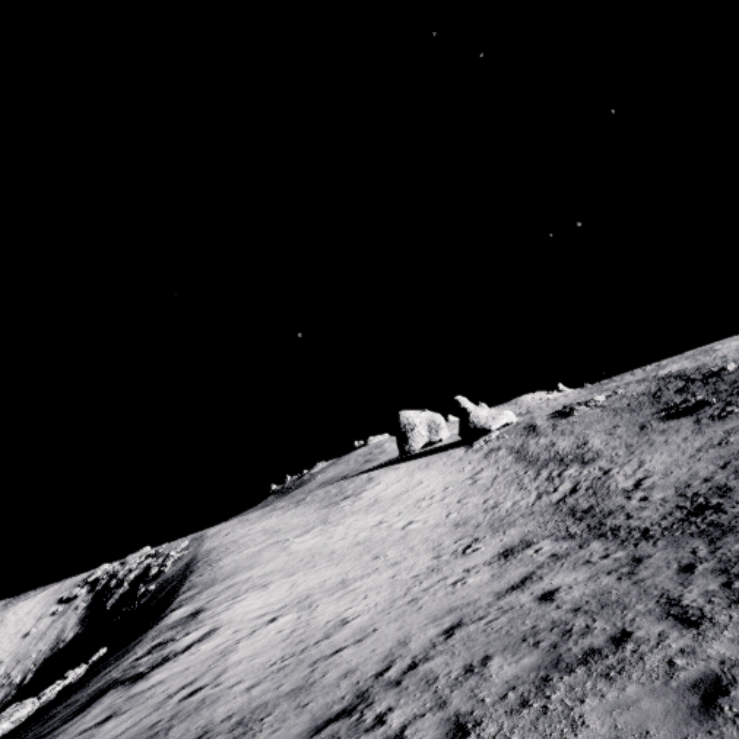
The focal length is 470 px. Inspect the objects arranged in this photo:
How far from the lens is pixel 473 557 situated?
66.5 feet

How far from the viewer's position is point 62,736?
11.9 meters

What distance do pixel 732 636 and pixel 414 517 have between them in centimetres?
2875

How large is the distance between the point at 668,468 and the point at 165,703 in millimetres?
25547

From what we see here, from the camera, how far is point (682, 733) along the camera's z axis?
448 centimetres

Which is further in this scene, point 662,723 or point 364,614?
point 364,614

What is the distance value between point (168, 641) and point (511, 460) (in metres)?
31.7

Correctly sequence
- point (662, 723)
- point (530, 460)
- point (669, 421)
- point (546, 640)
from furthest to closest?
point (530, 460)
point (669, 421)
point (546, 640)
point (662, 723)

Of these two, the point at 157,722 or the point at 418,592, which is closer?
the point at 157,722

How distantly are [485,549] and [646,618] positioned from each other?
45.6ft

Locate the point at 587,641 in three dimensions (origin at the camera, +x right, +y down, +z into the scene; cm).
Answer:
(374, 471, 759)

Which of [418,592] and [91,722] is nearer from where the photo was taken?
[91,722]

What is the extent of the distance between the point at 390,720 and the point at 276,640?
8875mm

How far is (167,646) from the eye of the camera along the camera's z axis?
17736mm

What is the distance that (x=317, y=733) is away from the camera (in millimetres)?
7361

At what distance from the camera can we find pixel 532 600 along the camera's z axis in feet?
37.0

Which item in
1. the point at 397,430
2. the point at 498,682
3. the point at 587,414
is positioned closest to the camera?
the point at 498,682

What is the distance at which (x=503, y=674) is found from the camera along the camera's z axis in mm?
7373

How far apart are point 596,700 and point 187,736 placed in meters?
8.29

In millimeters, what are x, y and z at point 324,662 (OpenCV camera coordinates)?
(-1118, 7486, 11282)

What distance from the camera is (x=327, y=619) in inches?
611

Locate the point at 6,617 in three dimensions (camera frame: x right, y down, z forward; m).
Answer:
(-44.50, 30.80, 55.70)

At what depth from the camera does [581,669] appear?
21.7ft
